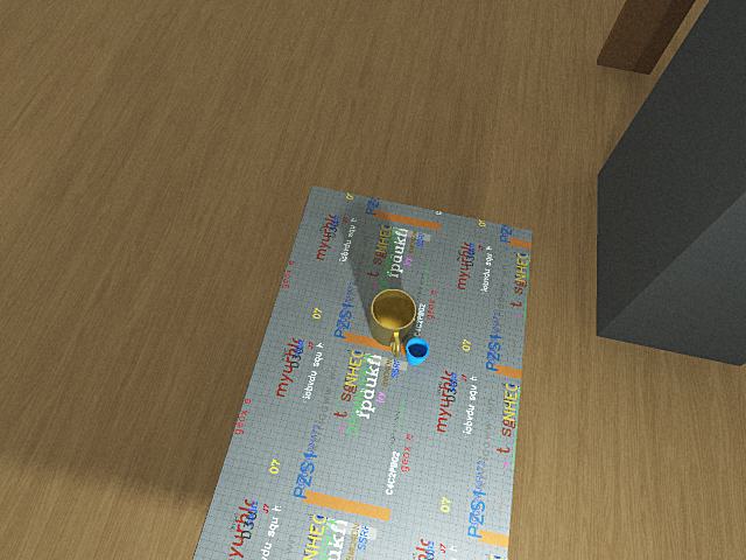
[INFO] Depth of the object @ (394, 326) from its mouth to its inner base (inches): 3.5
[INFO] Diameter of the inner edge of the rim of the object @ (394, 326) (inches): 3.3
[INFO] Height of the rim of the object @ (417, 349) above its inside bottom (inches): 1.7
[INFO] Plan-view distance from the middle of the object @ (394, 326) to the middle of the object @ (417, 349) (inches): 3.2
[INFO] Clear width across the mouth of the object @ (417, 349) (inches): 1.5
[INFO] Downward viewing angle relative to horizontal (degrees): 61
